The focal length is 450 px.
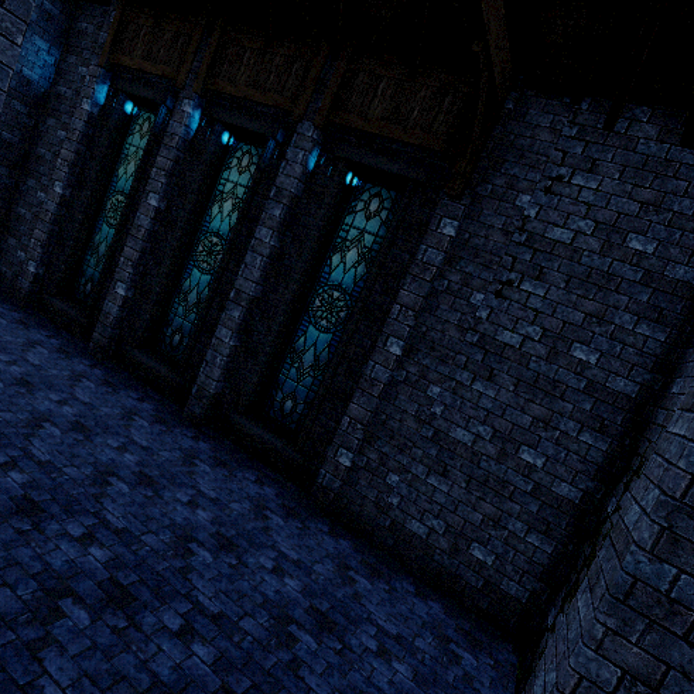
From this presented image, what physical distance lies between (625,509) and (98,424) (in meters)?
7.01

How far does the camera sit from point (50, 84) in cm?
1114

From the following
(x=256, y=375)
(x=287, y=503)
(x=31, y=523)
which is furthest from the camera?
(x=256, y=375)

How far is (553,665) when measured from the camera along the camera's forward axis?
127 inches

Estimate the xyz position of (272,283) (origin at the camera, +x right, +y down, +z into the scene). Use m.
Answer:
(-1.36, -1.15, 8.32)

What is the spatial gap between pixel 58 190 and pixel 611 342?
38.3 feet

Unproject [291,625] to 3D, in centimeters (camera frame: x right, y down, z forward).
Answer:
(-57, 291, 465)

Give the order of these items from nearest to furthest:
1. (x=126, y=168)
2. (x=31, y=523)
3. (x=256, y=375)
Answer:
(x=31, y=523), (x=256, y=375), (x=126, y=168)

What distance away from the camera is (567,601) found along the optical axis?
4.95 m

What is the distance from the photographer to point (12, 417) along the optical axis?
6.27 meters

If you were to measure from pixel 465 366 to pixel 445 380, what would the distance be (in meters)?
0.36

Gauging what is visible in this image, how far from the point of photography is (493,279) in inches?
255

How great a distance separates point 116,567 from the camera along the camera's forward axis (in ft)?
14.6

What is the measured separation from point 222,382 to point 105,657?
5.31 metres

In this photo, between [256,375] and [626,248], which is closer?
[626,248]

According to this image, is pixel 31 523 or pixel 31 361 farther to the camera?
pixel 31 361

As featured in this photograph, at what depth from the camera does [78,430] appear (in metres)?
6.65

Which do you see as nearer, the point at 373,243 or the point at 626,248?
the point at 626,248

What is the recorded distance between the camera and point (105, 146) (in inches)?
409

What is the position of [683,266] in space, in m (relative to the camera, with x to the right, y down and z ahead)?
(4.18, -0.99, 5.55)

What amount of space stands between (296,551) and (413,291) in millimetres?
4054

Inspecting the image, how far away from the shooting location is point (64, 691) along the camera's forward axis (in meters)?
3.18

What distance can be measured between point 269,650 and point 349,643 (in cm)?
96
